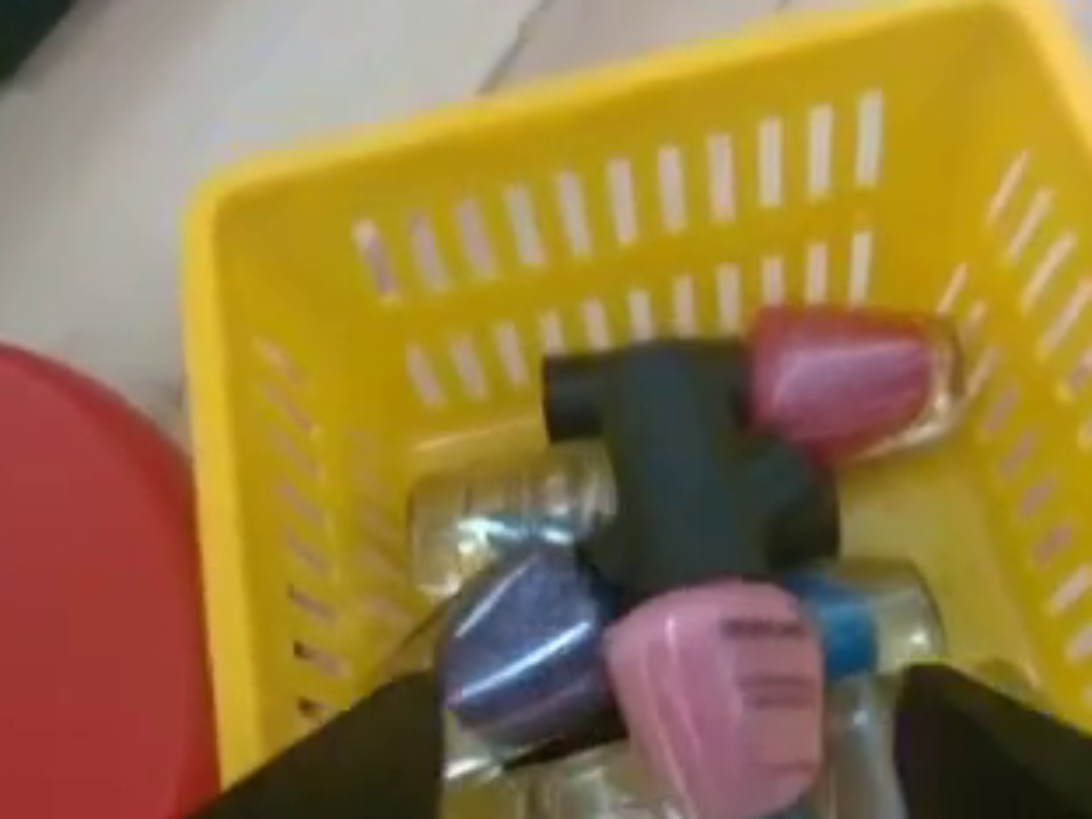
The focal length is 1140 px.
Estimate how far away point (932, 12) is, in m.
0.14
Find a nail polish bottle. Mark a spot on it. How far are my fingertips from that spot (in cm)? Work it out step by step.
Where the fingertips would meet: at (686, 710), depth ≈ 11.0 cm
Nail polish bottle: at (859, 372), depth ≈ 16.6 cm
Forward = object depth - fingertip depth = 16.6 - 11.0 = 5.6 cm
Right of the fingertips ≈ 3.1 cm
Down from the fingertips ≈ -3.9 cm
Distance = √(forward² + right² + down²) = √(5.6² + 3.1² + (-3.9)²) = 7.5 cm
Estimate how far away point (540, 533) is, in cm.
16.1
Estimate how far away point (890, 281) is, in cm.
17.6
